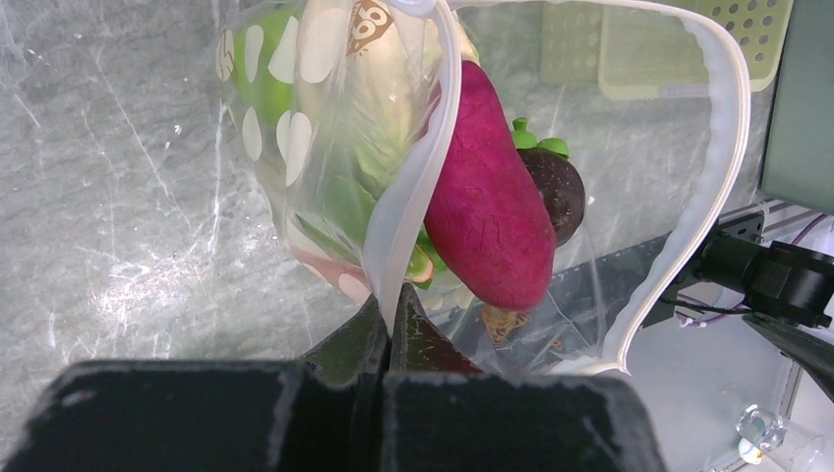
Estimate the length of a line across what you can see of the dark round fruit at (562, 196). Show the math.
True size ≈ 4.6 cm
Edge pixels: (542, 147), (576, 229)
Size in pixels = sqrt((576 - 542)^2 + (229 - 147)^2) = 89 px
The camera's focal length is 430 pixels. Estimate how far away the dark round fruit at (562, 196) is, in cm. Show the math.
Distance from the camera = focal length * true size / size in pixels = 430 * 4.6 / 89 = 22.2 cm
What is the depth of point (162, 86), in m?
0.278
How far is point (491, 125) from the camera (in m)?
0.173
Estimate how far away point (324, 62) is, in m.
0.179
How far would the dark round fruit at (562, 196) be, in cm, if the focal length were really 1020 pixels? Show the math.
Distance from the camera = focal length * true size / size in pixels = 1020 * 4.6 / 89 = 52.7 cm
